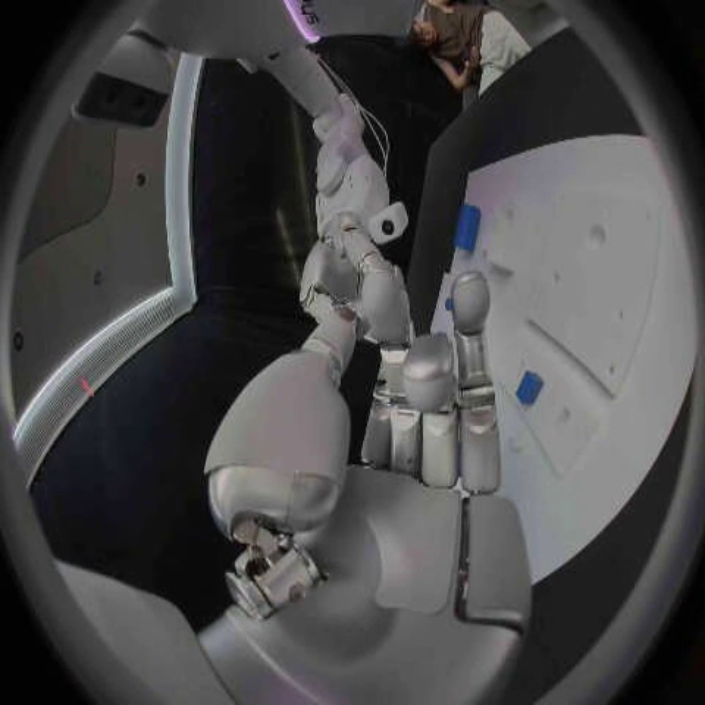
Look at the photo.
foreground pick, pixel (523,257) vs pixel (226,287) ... Pixel (523,257).
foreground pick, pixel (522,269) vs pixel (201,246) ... Pixel (522,269).
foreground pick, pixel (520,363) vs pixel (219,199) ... Pixel (520,363).
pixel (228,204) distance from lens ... 111.3 cm.
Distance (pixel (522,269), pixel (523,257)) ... 1.1 cm.
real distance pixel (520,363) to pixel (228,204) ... 168.3 cm.
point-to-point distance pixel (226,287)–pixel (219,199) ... 56.3 cm.
